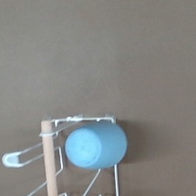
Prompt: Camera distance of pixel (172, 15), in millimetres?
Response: 607 mm

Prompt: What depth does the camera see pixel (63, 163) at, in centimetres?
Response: 65.4 cm

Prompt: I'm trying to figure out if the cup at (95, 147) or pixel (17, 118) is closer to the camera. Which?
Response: the cup at (95, 147)

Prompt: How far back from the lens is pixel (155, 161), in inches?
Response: 24.4 in

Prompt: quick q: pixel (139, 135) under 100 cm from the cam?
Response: yep

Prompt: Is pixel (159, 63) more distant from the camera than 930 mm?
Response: nope

